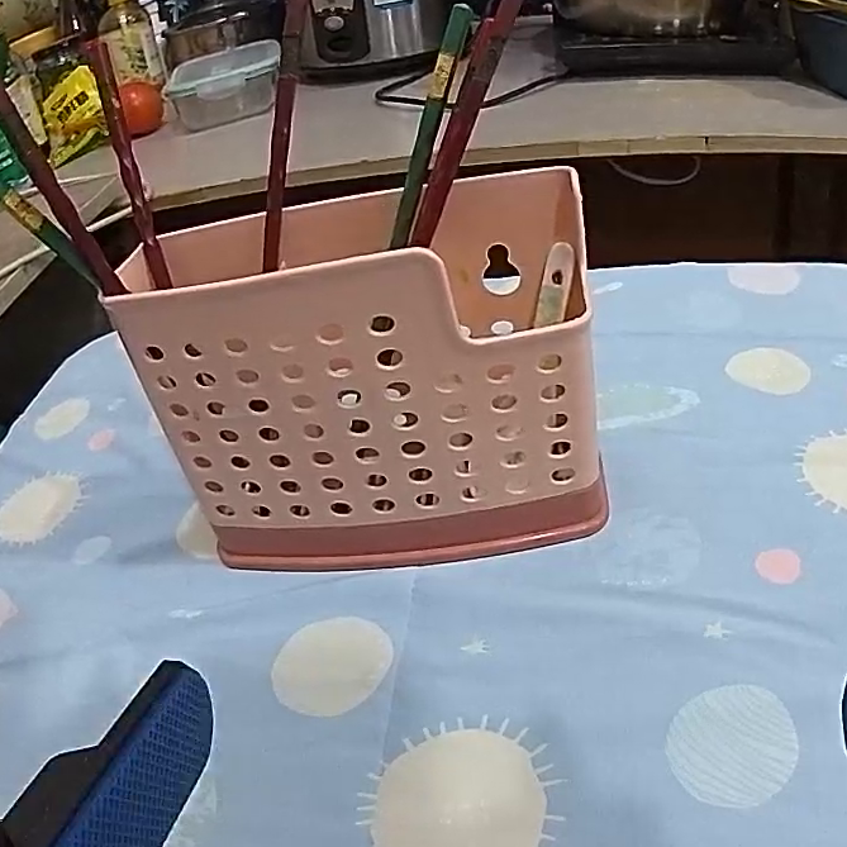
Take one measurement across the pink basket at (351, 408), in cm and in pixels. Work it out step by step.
Real size ≈ 15.7 cm
Edge pixels: (334, 200), (389, 565)
Size in pixels = sqrt((389 - 334)^2 + (565 - 200)^2) = 369 px
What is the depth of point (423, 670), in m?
0.30
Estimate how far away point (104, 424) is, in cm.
45.1
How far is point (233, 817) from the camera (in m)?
0.25
